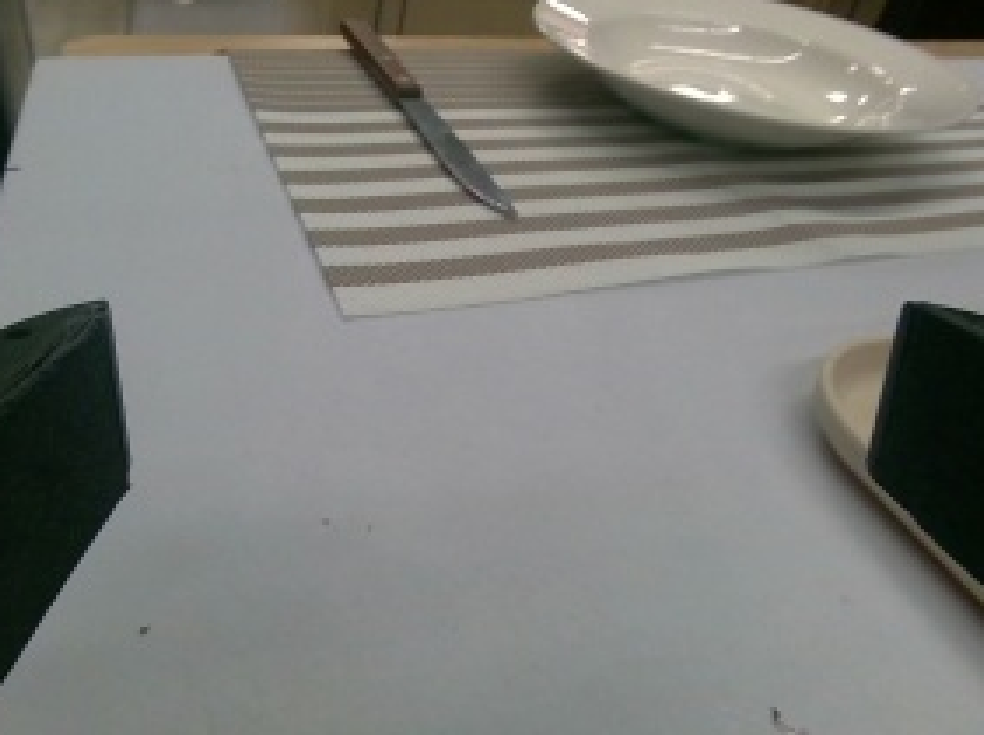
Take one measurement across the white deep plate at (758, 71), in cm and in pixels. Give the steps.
Physical span ≈ 19.1 cm
Opposite edges: (541, 29), (967, 114)
Span in pixels = √((967 - 541)² + (114 - 29)²) = 434 px
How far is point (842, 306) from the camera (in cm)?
25.7
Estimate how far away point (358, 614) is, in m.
0.149
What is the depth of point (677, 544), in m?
0.169
